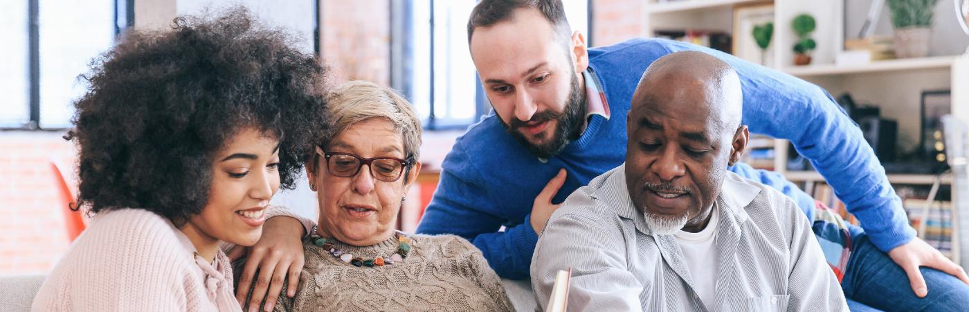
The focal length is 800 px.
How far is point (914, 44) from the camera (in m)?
3.889
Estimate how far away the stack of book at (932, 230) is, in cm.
377.0
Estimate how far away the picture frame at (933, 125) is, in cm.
396.3
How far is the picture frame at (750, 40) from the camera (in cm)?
446.5
